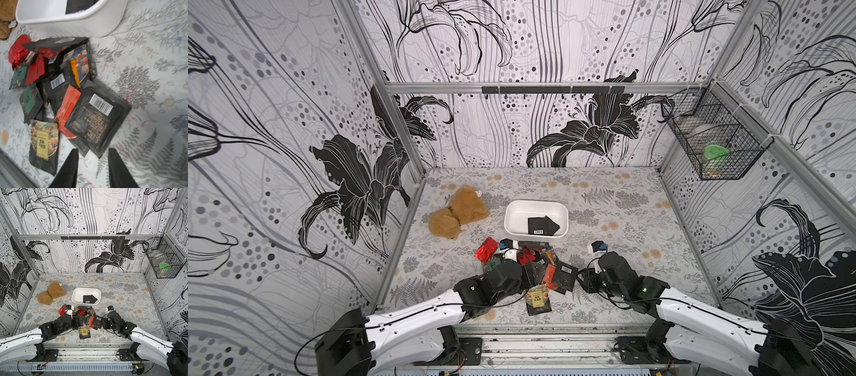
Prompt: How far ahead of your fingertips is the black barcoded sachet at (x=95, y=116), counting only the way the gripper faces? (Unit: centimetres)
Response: 6.9

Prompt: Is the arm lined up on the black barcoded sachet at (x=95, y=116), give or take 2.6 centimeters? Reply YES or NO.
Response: YES.

